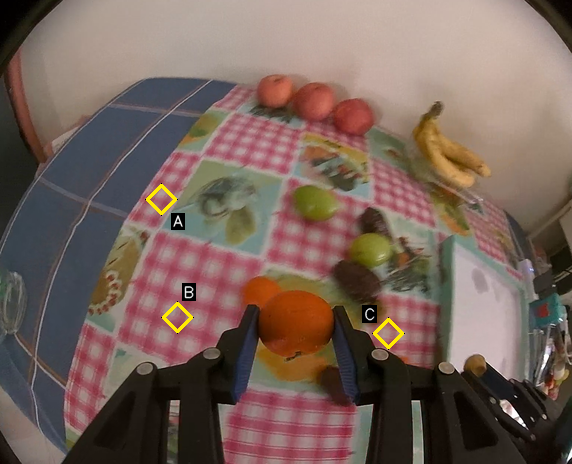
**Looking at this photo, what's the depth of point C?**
21.7 cm

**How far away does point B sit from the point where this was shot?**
18.4 cm

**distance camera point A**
24.3 cm

